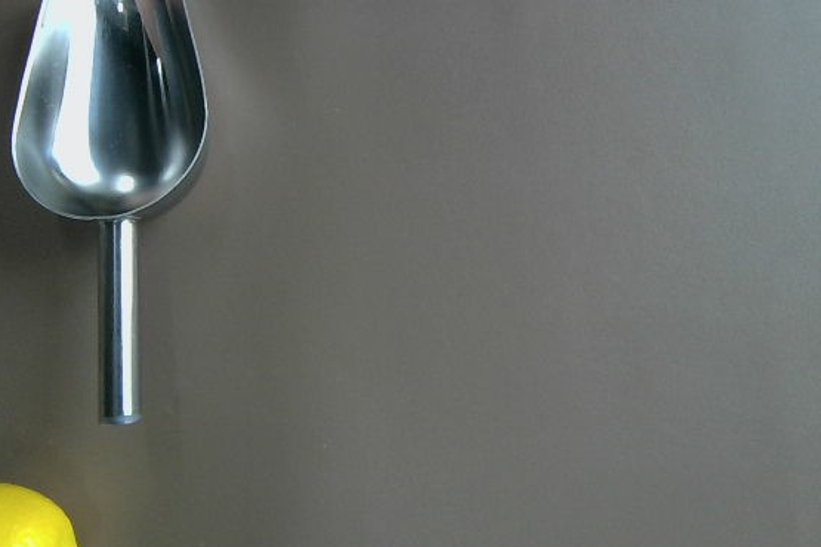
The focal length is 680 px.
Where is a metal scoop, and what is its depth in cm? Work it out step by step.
Position in the image: (110, 120)
Edges: (16, 171), (172, 200)
Size in the image = √((172 - 16)² + (200 - 171)²) = 159 px
Actual size ≈ 7.9 cm
Distance from the camera = focal length × actual size / size in the image = 680 × 7.9 / 159 = 33.8 cm
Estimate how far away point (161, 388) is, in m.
0.37
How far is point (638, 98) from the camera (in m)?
0.37
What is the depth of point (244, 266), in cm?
36.9
